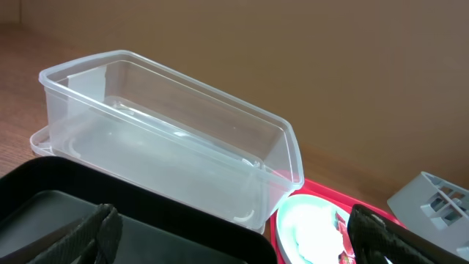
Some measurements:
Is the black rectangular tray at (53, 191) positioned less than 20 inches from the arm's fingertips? yes
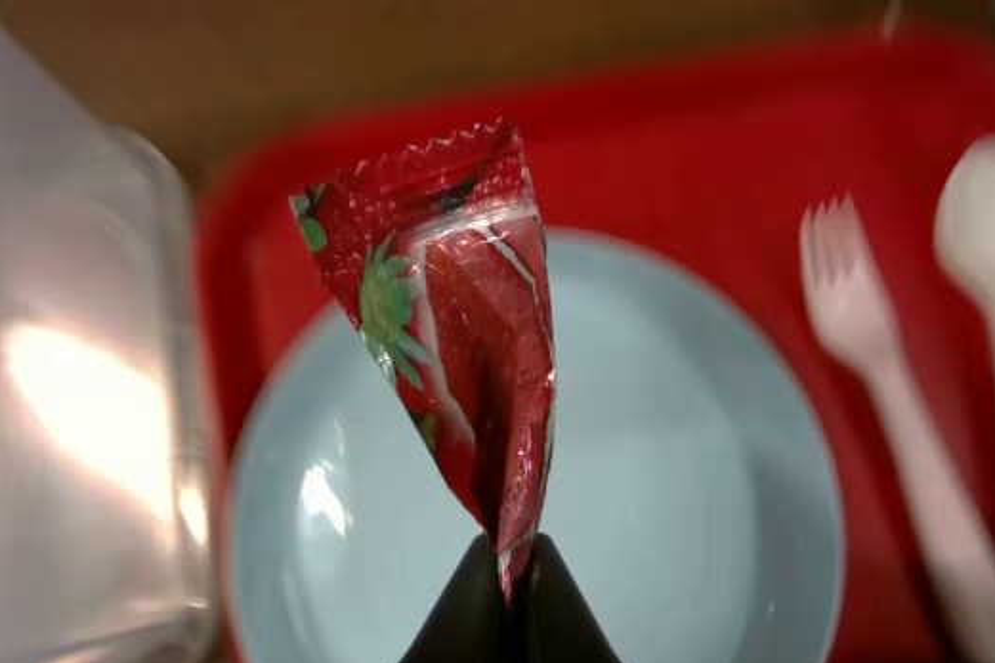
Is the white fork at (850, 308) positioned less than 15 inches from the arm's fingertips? yes
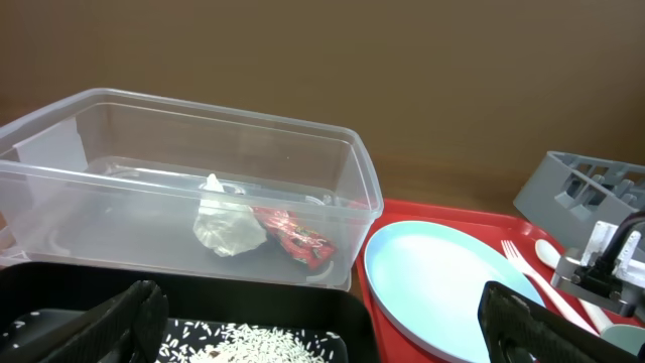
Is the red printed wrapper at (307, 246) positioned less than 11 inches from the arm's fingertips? yes
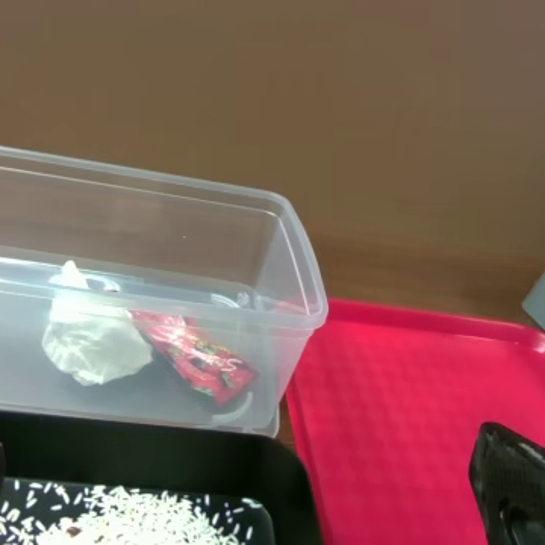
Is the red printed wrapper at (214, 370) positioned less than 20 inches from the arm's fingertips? yes
